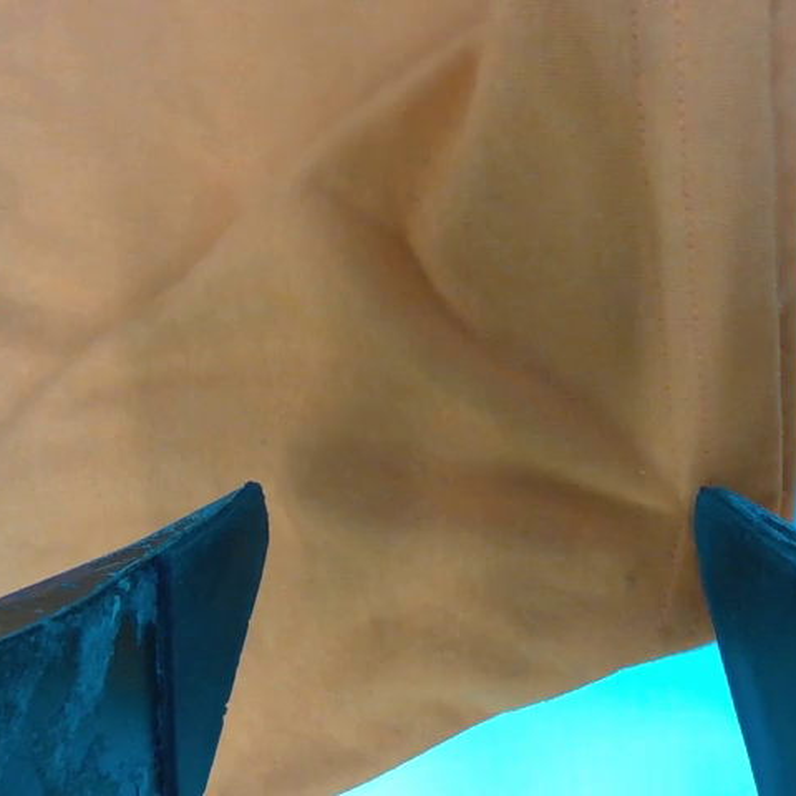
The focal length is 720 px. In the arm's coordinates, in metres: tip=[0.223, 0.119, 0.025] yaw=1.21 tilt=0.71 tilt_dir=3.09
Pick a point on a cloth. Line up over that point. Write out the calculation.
Cloth: pixel (355, 252)
Going straight down, the gripper lands at: (490, 490)
Offset right in the picture ~ -0.030 m
Offset up in the picture ~ 0.051 m
Picture right, in the arm's axes = (cos(yaw), sin(yaw)) = (cos(1.21), sin(1.21)) = (0.353, 0.936)
Picture up, in the arm's axes = (-sin(yaw), cos(yaw)) = (-0.936, 0.353)
Move = offset right * picture right + offset up * picture up = -0.030 * (0.353, 0.936) + 0.051 * (-0.936, 0.353) = (-0.058, -0.010) m
New position = tip + move = (0.223, 0.119) + (-0.058, -0.010) = (0.165, 0.109) m
Distance to move = sqrt((-0.058)**2 + (-0.010)**2) = 0.059 m
Lined up to begin with (within 0.02 m)? 0.059 >= 0.02, so no
